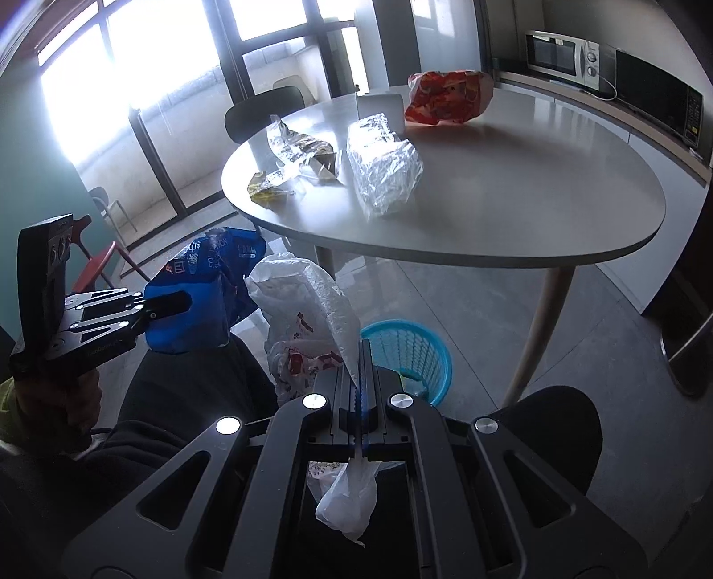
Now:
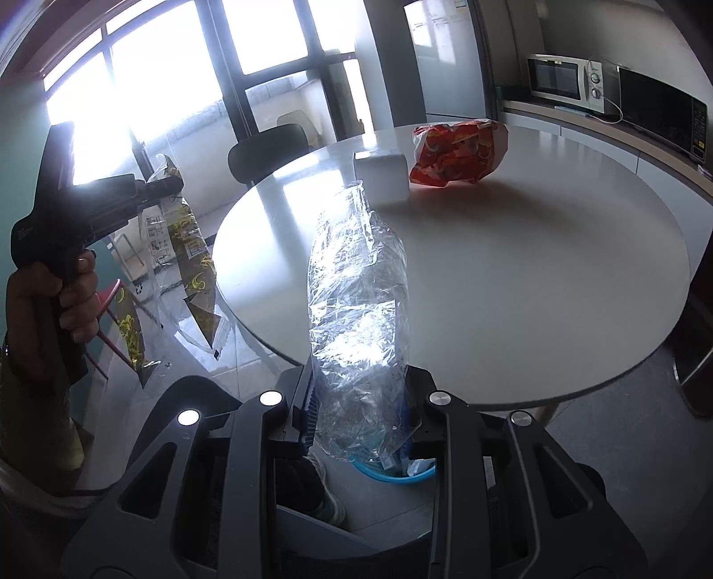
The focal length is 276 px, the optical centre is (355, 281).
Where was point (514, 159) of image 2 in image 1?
[502, 110]
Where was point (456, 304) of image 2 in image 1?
[445, 193]
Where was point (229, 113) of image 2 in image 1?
[225, 77]
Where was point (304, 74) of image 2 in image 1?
[302, 40]
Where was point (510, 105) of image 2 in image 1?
[506, 76]
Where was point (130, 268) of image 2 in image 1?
[123, 235]
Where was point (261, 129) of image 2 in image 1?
[257, 93]
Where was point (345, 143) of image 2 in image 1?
[341, 99]
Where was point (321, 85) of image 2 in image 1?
[318, 51]
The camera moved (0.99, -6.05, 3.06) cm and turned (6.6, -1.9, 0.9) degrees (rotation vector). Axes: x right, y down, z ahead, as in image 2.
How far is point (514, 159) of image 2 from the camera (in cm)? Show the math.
Match in image 1: (502, 110)
Lens distortion: too large to triangulate
Estimated depth: about 34.8 cm
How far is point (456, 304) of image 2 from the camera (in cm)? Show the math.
Match in image 1: (445, 193)
Lens distortion: too large to triangulate
Estimated depth: about 16.8 cm
